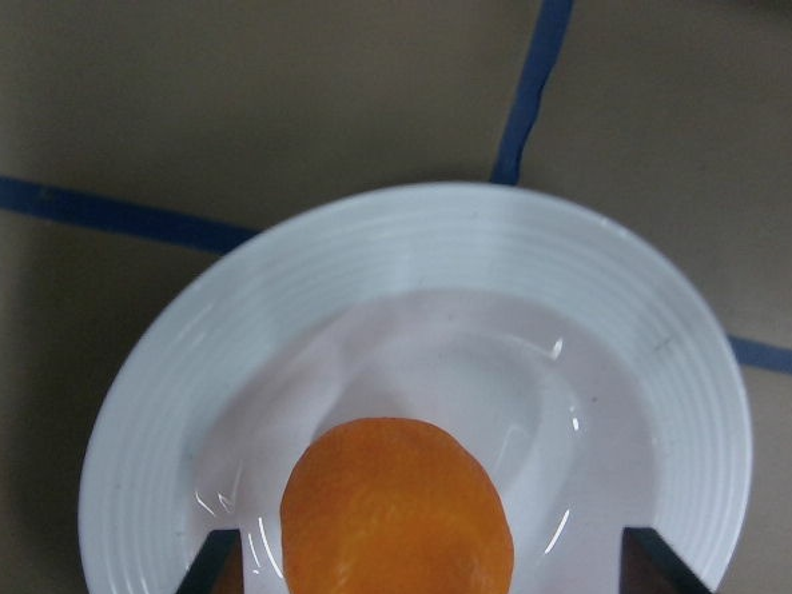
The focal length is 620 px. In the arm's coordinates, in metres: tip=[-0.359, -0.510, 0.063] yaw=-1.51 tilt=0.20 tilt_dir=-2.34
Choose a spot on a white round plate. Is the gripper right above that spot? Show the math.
White round plate: pixel (500, 314)
Where the gripper would land: (423, 539)
Gap right in the image ≈ 0.034 m
Gap up in the image ≈ 0.049 m
Image right, in the arm's axes = (cos(yaw), sin(yaw)) = (cos(-1.51), sin(-1.51)) = (0.061, -0.998)
Image up, in the arm's axes = (-sin(yaw), cos(yaw)) = (0.998, 0.061)
Move = gap right × image right + gap up × image up = 0.034 × (0.061, -0.998) + 0.049 × (0.998, 0.061) = (0.051, -0.031) m
New position = tip + move = (-0.359, -0.510) + (0.051, -0.031) = (-0.308, -0.541) m
Distance to move = √(0.051² + (-0.031)²) = 0.060 m
Lined up (within 0.02 m)? 0.060 ≥ 0.02, so no
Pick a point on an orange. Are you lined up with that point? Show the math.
Orange: pixel (398, 543)
Where the gripper would land: (423, 539)
Gap right in the image ≈ -0.006 m
Gap up in the image ≈ -0.001 m
Image right, in the arm's axes = (cos(yaw), sin(yaw)) = (cos(-1.51), sin(-1.51)) = (0.061, -0.998)
Image up, in the arm's axes = (-sin(yaw), cos(yaw)) = (0.998, 0.061)
Move = gap right × image right + gap up × image up = -0.006 × (0.061, -0.998) + (-0.001) × (0.998, 0.061) = (-0.001, 0.006) m
New position = tip + move = (-0.359, -0.510) + (-0.001, 0.006) = (-0.360, -0.504) m
Distance to move = √((-0.001)² + 0.006²) = 0.006 m
Lined up (within 0.02 m)? 0.006 < 0.02, so yes
